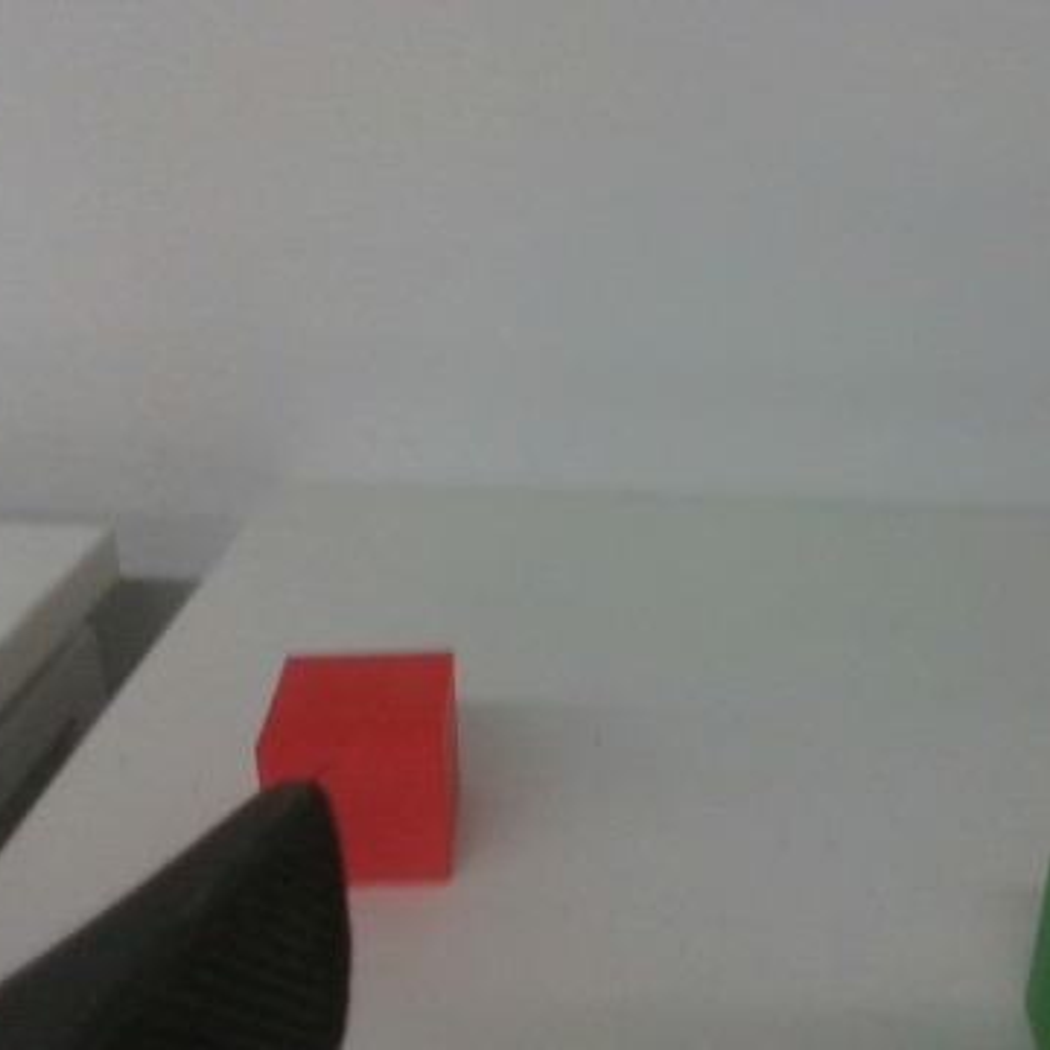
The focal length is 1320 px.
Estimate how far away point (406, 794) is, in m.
0.380
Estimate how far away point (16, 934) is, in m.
0.377
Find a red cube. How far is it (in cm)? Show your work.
Location: (368, 762)
Edges: (357, 654), (357, 882)
Apparent size = 882 - 654 = 228 px
Actual size ≈ 6.8 cm
Depth = focal length · actual size / apparent size = 1320 · 6.8 / 228 = 39.4 cm
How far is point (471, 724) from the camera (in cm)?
47.4
